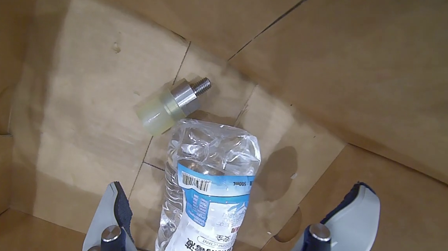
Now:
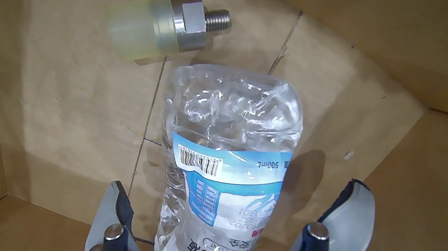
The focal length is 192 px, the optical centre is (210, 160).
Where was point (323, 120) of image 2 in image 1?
[274, 151]
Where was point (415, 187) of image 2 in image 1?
[335, 199]
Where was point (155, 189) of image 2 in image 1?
[149, 202]
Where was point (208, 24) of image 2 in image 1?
[195, 89]
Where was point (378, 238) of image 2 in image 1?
hidden
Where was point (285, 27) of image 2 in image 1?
[247, 92]
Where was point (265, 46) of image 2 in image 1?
[234, 102]
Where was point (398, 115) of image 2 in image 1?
[325, 148]
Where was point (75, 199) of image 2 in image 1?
[76, 211]
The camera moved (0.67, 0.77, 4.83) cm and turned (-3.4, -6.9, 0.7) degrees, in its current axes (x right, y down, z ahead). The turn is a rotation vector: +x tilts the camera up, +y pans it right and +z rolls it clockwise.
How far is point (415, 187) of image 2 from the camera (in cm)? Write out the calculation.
Match in image 1: (335, 199)
Lens distortion: too large to triangulate
Depth ≈ 11.4 cm
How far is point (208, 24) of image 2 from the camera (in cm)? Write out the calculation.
Match in image 1: (195, 89)
Lens distortion: too large to triangulate
Depth ≈ 9.9 cm
